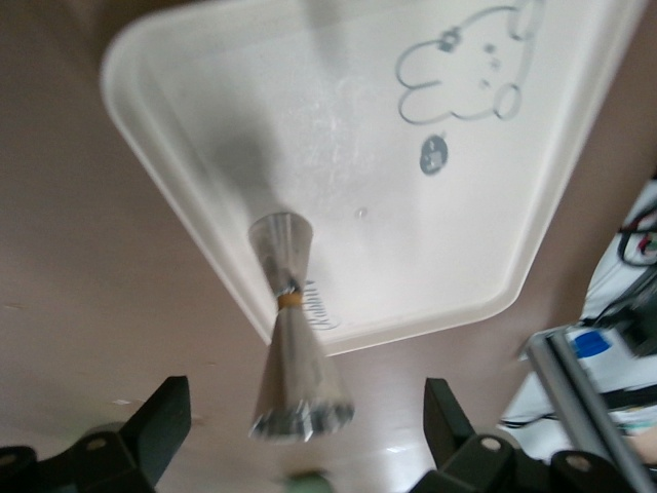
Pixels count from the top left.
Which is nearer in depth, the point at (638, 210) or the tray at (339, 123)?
The tray at (339, 123)
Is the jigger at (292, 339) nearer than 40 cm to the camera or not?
Yes
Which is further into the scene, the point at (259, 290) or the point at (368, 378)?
The point at (368, 378)
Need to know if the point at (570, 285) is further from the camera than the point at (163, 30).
Yes
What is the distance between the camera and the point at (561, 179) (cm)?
24.7 cm
